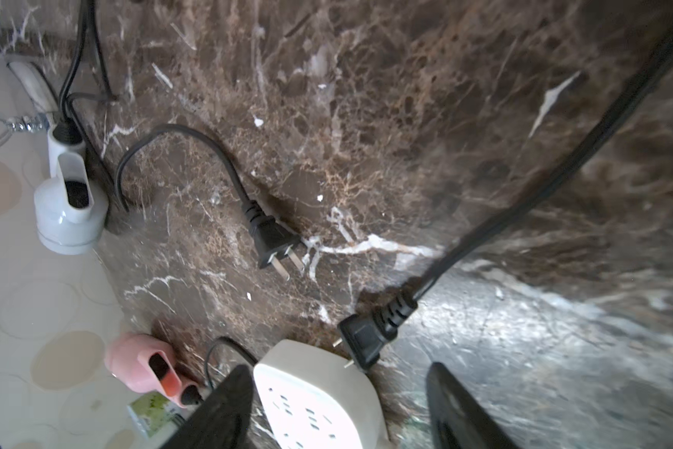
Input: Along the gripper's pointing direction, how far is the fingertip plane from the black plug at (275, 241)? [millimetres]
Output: Approximately 70 millimetres.
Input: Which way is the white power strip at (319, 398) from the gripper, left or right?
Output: Left.
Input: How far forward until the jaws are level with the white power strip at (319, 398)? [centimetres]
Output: Approximately 3.5 centimetres.
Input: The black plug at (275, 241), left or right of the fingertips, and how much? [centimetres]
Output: 3.9 centimetres to the left.
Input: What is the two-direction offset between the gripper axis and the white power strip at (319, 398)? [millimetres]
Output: 13 millimetres to the left, then 68 millimetres down.
